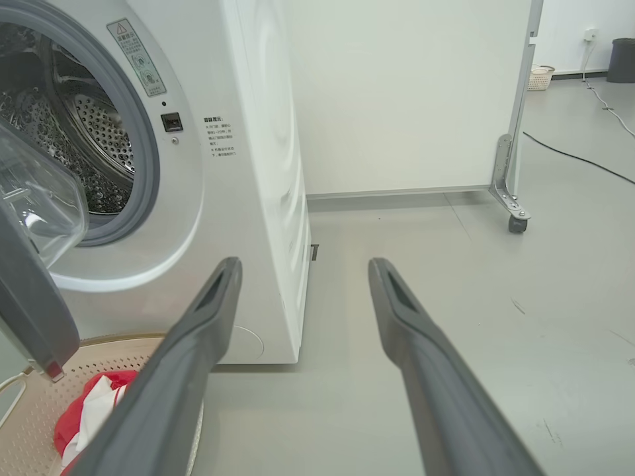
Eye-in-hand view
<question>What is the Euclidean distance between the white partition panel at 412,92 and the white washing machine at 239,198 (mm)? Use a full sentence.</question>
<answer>distance from the white partition panel at 412,92 to the white washing machine at 239,198 is roughly 673 mm</answer>
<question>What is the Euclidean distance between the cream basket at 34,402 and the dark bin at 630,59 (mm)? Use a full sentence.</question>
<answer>distance from the cream basket at 34,402 to the dark bin at 630,59 is roughly 3524 mm</answer>
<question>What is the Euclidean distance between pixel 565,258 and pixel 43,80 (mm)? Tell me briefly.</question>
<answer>distance from pixel 565,258 to pixel 43,80 is roughly 1220 mm</answer>
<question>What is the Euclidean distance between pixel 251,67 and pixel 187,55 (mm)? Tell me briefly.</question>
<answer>distance from pixel 251,67 to pixel 187,55 is roughly 80 mm</answer>
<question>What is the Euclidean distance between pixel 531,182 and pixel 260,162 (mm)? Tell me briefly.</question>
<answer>distance from pixel 531,182 to pixel 260,162 is roughly 1141 mm</answer>
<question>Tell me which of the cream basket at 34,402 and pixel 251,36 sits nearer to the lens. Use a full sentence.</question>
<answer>Between the cream basket at 34,402 and pixel 251,36, the one more in the foreground is pixel 251,36.</answer>
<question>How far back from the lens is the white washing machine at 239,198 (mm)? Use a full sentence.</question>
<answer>The camera sees the white washing machine at 239,198 at a depth of 392 mm.</answer>
